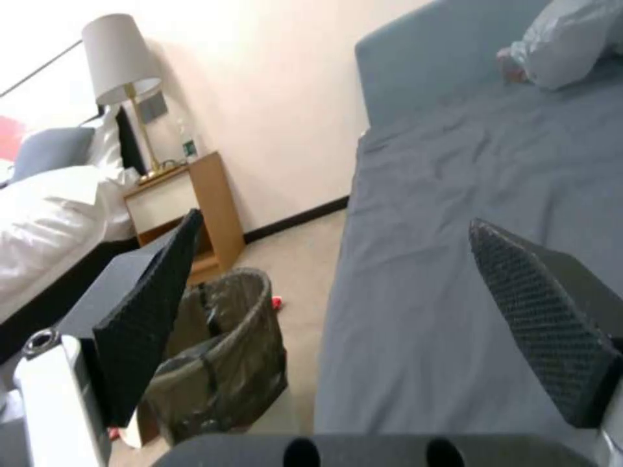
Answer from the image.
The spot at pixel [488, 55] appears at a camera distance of 1.21 metres.
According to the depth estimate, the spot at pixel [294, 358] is 0.83 metres from the camera.
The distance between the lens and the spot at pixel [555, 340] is 0.08 metres.
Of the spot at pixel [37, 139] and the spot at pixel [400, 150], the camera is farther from the spot at pixel [37, 139].
